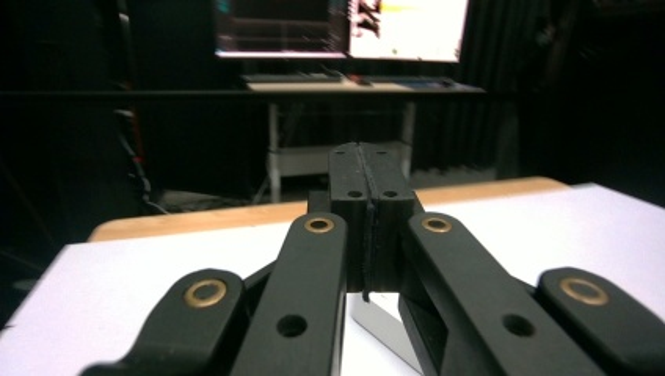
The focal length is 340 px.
Which one's nearer, pixel [99, 35] or pixel [141, 184]?
Answer: pixel [99, 35]
What depth does the camera see pixel [543, 207] at? In centimeters, please. Just the number.
Answer: 51
camera to pixel [317, 43] distance pls
In centimeters, please. Just the number.
Answer: 170
I'm wondering how far pixel [141, 184] is from pixel [132, 202]. In centimeters, please. Just the number.
Answer: 51
Tell me the distance from the viewpoint to pixel [132, 202]. In centimeters, please. Just the number.
Answer: 140
What depth does the camera see pixel [609, 162] at? In centimeters, please. Just the number.
Answer: 131
How far is pixel [119, 163] from me, looking through this camera? In centimeters, please. Just the number.
Answer: 131
